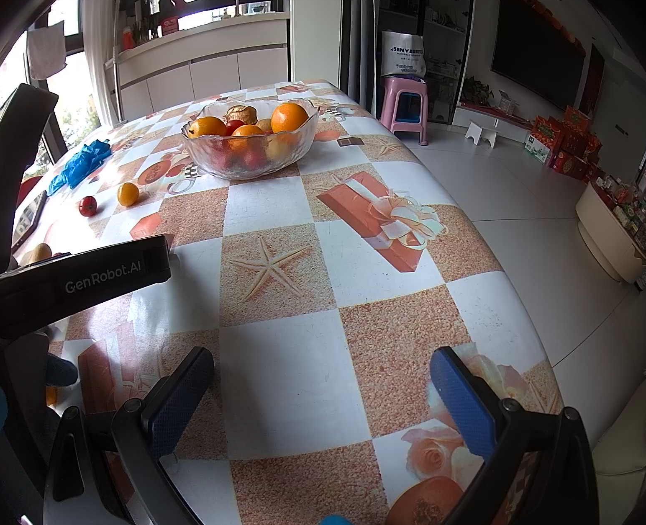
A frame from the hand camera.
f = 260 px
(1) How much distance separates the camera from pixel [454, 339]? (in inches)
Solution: ~4.5 inches
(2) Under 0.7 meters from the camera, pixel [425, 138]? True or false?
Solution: False
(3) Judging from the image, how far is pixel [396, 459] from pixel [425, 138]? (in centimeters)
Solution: ~188.4 centimeters
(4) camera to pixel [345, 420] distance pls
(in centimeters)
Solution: ~9.4 centimeters
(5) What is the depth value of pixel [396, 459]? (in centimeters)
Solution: ~8.1 centimeters
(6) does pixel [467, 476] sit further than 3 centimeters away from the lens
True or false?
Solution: True
